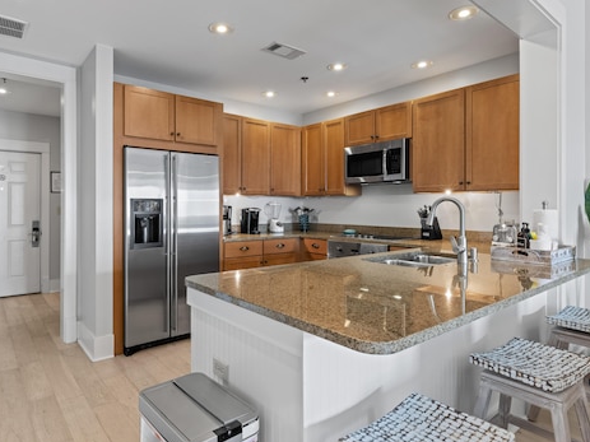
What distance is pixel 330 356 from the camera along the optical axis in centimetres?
127

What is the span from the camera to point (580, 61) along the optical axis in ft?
8.94

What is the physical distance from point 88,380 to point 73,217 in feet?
4.79

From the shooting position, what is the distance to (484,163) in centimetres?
341

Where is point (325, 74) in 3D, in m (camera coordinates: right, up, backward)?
(0.30, 1.45, -3.80)

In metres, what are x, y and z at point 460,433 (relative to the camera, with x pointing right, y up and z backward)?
(0.47, -0.60, -1.18)

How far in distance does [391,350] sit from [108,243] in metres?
2.78

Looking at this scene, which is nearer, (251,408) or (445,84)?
(251,408)

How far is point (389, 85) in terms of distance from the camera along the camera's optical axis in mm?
4222

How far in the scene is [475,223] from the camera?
3.82 metres

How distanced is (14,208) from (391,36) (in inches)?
204

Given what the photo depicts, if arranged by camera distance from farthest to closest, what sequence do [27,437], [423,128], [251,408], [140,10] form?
[423,128], [140,10], [27,437], [251,408]

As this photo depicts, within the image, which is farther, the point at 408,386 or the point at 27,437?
the point at 27,437

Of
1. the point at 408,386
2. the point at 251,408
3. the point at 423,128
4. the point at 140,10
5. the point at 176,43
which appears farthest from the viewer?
the point at 423,128

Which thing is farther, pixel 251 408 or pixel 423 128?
pixel 423 128

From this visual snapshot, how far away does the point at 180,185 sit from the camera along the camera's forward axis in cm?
348

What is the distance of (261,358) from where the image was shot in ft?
4.37

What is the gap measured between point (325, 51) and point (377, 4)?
81 centimetres

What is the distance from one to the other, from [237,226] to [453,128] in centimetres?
267

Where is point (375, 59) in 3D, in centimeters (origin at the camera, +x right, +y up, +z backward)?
(71, 144, -343)

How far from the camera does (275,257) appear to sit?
4340 mm

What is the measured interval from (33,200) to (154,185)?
307cm

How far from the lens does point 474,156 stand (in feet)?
11.4
